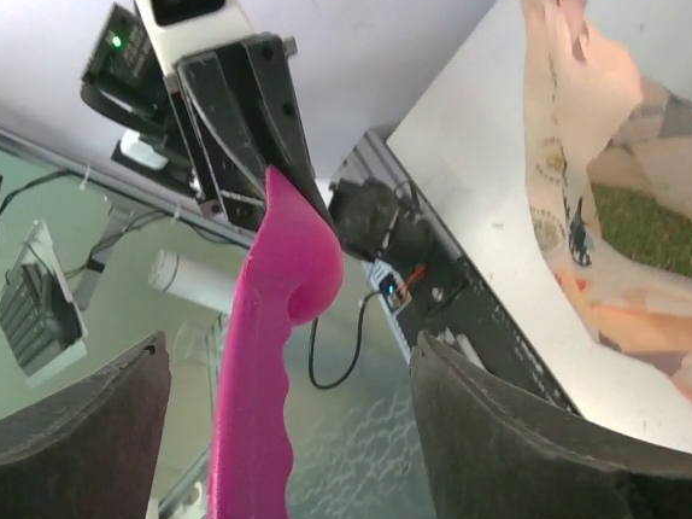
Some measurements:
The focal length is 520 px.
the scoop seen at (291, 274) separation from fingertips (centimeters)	6.9
